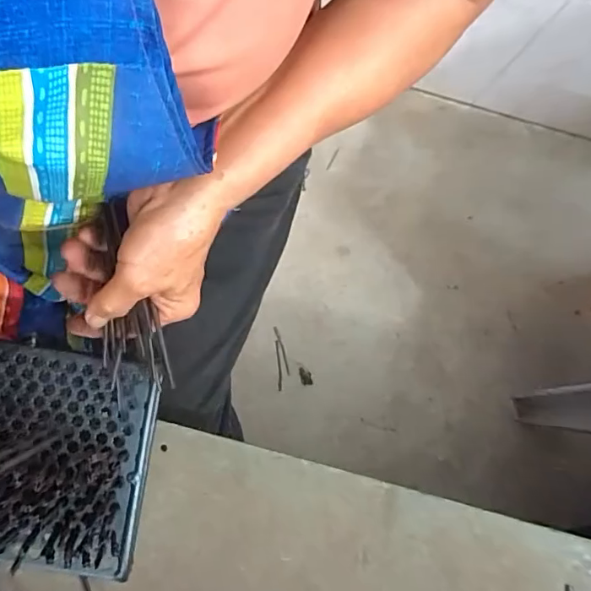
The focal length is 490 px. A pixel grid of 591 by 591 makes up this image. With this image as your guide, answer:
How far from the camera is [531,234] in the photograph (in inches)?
45.02

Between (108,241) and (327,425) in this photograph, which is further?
(327,425)

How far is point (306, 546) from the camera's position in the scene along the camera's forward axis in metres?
0.415

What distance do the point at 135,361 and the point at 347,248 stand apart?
816mm

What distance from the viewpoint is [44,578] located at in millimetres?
369

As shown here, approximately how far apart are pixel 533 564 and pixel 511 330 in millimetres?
715

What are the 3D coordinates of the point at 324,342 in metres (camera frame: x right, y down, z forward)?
(0.049, 0.098, 1.043)

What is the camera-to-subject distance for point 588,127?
1.142 meters

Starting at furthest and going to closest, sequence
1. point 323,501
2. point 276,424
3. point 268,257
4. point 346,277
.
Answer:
point 346,277
point 276,424
point 268,257
point 323,501

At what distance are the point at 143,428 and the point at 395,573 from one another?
24.9 centimetres

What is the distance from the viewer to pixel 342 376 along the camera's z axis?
1.034 m

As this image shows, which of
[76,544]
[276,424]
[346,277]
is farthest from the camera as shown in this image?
[346,277]

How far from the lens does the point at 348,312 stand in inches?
42.31

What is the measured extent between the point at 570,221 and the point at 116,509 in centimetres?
113.5

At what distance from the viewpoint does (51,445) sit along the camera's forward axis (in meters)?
0.313

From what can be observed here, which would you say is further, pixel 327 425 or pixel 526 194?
pixel 526 194

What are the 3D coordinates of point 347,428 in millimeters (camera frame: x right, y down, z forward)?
(92, 264, 1003)

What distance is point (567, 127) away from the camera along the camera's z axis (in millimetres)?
1162

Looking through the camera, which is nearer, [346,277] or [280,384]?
[280,384]

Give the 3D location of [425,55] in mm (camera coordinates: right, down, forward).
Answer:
(75, -147, 321)

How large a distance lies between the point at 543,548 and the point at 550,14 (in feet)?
2.913

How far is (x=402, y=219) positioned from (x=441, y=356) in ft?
1.003

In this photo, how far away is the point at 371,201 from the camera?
1134 millimetres
